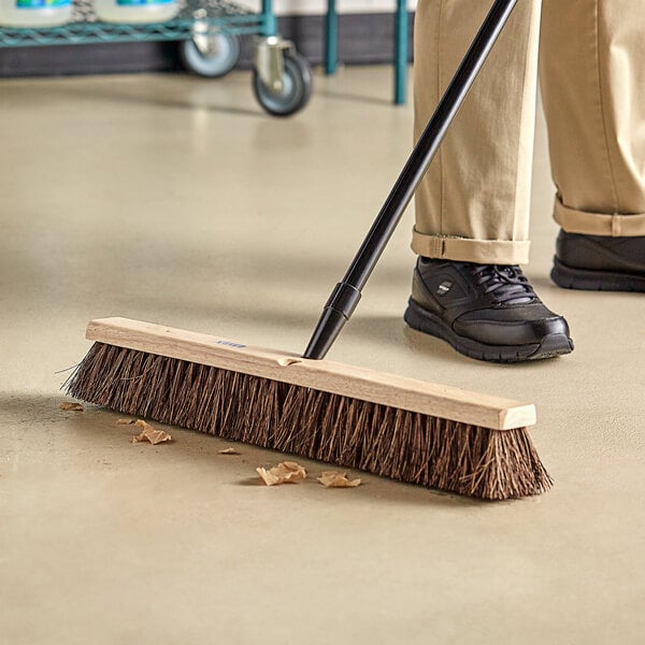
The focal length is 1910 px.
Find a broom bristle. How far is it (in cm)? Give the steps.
Location: (313, 425)
Endpoints: (76, 369), (549, 481)
Size in pixels = √((549 − 76)² + (481 − 369)²) = 486 px
Real size ≈ 62.9 cm
Depth = focal length × real size / size in pixels = 1910 × 62.9 / 486 = 247.2 cm
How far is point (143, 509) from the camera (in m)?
2.340
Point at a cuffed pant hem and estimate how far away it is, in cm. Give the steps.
Location: (470, 249)
Endpoints: (412, 244), (528, 255)
Size in pixels = √((528 − 412)² + (255 − 244)²) = 117 px
Real size ≈ 18.1 cm
Depth = focal length × real size / size in pixels = 1910 × 18.1 / 117 = 295.5 cm
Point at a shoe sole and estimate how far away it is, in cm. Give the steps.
Location: (483, 349)
Endpoints: (405, 321), (569, 352)
Size in pixels = √((569 − 405)² + (352 − 321)²) = 167 px
Real size ≈ 25.0 cm
Depth = focal length × real size / size in pixels = 1910 × 25.0 / 167 = 285.9 cm
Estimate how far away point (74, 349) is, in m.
2.903
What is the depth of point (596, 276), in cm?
327.0
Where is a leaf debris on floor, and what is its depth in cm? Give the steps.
Location: (282, 473)
Endpoints: (260, 475), (305, 471)
Size in pixels = √((305 − 260)² + (475 − 471)²) = 45 px
Real size ≈ 5.8 cm
Depth = focal length × real size / size in pixels = 1910 × 5.8 / 45 = 246.2 cm
